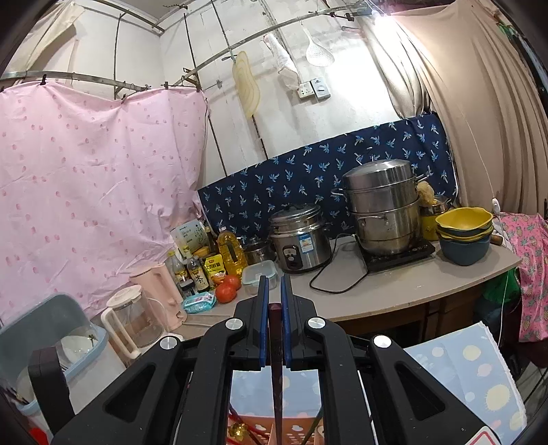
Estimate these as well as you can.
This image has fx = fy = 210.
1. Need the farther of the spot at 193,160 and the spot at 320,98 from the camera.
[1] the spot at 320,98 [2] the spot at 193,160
[2]
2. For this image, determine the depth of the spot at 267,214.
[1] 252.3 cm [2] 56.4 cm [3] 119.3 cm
[3]
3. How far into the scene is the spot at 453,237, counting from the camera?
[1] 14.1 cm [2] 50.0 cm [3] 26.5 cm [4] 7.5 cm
[2]
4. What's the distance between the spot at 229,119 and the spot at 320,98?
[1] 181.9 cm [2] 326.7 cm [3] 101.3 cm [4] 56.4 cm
[4]
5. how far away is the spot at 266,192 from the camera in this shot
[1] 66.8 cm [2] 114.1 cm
[2]
